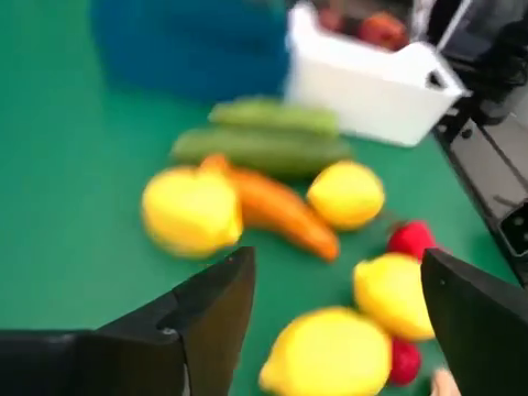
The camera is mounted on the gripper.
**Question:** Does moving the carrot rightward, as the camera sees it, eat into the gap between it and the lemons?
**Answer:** No

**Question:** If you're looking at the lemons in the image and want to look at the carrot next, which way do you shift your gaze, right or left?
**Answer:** Right

